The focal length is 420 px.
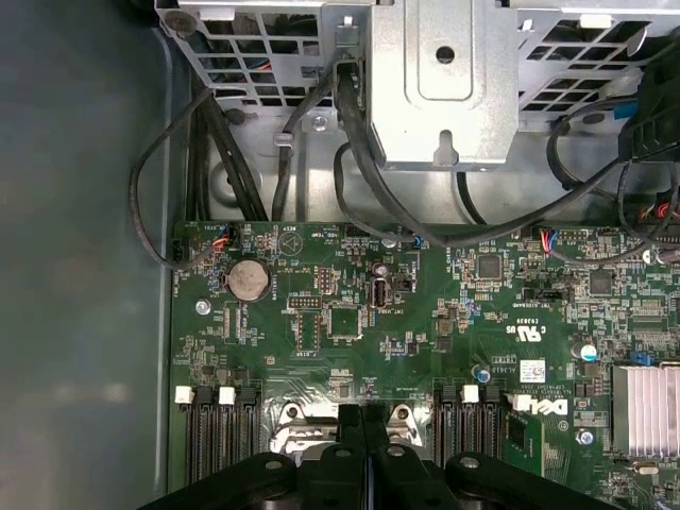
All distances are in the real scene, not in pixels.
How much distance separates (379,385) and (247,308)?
78 mm

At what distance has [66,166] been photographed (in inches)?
5.28

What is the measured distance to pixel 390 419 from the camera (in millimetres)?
210

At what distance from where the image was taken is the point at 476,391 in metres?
0.195

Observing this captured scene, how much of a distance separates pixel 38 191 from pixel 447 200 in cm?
18.4

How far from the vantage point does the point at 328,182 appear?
0.232 metres

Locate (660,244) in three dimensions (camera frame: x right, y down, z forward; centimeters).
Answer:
(16.0, -0.7, 20.7)

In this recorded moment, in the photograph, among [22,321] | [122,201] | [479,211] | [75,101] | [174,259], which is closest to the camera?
[22,321]

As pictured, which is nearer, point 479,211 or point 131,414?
point 131,414

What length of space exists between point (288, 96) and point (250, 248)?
3.12 inches

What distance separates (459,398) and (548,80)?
0.156 metres

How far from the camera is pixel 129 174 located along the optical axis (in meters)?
0.175

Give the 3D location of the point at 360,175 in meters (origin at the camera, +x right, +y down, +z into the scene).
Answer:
(0.013, -0.046, 0.231)

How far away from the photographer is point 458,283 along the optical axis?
0.708ft

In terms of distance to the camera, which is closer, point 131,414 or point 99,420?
point 99,420

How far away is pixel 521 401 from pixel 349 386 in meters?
0.081

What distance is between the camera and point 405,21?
0.450 ft

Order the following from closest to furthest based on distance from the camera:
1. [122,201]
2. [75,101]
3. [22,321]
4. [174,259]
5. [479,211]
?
1. [22,321]
2. [75,101]
3. [122,201]
4. [174,259]
5. [479,211]

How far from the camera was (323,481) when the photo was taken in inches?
3.74

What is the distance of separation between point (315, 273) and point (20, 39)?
143 mm

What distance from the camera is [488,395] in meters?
0.195

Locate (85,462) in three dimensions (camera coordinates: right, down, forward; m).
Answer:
(-0.088, 0.071, 0.146)

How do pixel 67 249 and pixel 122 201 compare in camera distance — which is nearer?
pixel 67 249
